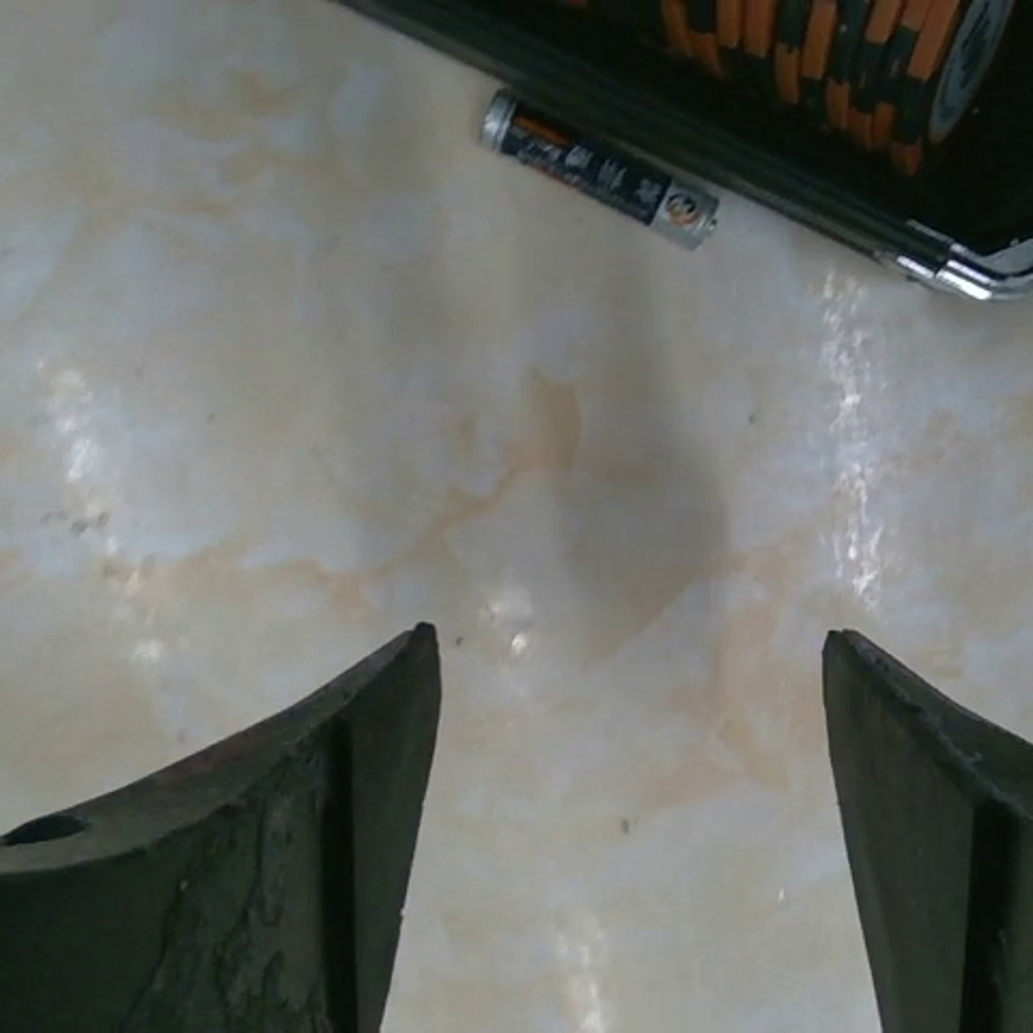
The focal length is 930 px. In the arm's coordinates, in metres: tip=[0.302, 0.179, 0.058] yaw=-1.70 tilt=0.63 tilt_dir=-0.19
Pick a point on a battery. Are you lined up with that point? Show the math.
Battery: at (530, 138)
Going straight down, the gripper lands at: (624, 575)
Offset right in the image ≈ -0.017 m
Offset up in the image ≈ 0.081 m
Image right, in the arm's axes = (cos(yaw), sin(yaw)) = (cos(-1.70), sin(-1.70)) = (-0.129, -0.992)
Image up, in the arm's axes = (-sin(yaw), cos(yaw)) = (0.992, -0.129)
Move = offset right * image right + offset up * image up = -0.017 * (-0.129, -0.992) + 0.081 * (0.992, -0.129) = (0.083, 0.006) m
New position = tip + move = (0.302, 0.179) + (0.083, 0.006) = (0.385, 0.185) m
Length of the move = sqrt(0.083^2 + 0.006^2) = 0.083 m
Lined up (within 0.02 m)? 0.083 >= 0.02, so no
